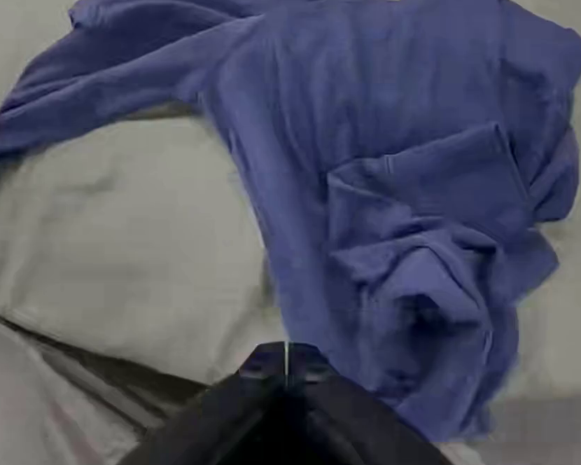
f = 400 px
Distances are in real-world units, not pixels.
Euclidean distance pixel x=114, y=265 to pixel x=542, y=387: 0.246 m.
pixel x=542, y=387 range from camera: 0.163 m.
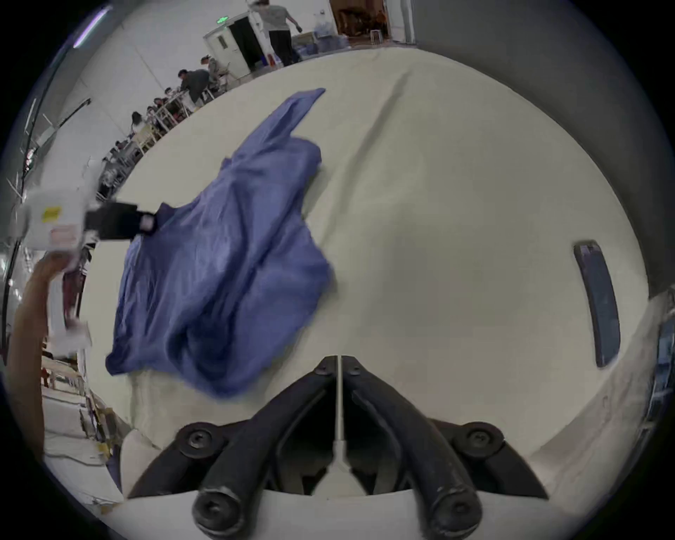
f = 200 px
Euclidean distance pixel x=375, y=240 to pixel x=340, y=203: 0.059 m.
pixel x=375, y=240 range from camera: 0.185 m.
